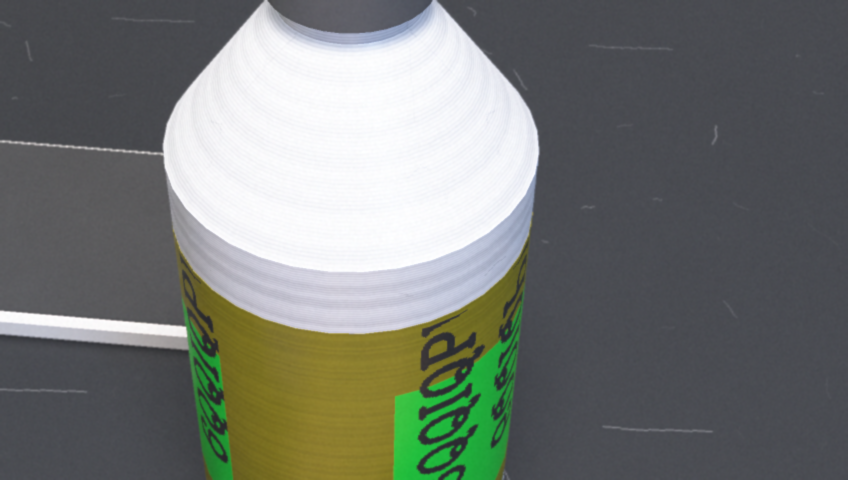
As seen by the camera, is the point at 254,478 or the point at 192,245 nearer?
the point at 192,245

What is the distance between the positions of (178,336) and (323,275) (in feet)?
0.44

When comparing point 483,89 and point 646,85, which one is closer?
point 483,89

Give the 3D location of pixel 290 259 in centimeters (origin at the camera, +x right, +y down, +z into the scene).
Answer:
(-2.3, 0.3, 24.6)

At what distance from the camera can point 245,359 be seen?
0.887 ft

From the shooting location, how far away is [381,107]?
242 mm

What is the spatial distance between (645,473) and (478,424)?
0.08m

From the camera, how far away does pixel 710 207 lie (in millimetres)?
421

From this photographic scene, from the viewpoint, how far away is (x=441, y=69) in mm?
248

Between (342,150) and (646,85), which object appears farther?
(646,85)

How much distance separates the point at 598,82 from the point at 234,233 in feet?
0.77

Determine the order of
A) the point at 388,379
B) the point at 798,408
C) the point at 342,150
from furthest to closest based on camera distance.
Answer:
the point at 798,408, the point at 388,379, the point at 342,150

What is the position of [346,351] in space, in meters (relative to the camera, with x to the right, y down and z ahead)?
(-0.014, 0.020, 0.260)

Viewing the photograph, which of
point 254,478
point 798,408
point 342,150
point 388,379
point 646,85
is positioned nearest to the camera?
point 342,150

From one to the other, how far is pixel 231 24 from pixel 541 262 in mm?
144

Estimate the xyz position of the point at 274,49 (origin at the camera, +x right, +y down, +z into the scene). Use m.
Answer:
(-0.025, -0.032, 0.244)

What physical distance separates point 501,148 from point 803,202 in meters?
0.19

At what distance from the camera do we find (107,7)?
483 mm

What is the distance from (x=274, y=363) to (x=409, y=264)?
3.7 cm

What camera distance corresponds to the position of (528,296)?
0.39 m

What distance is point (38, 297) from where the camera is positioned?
37.8 centimetres

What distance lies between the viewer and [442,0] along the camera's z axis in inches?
19.31

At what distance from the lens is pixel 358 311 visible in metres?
0.25
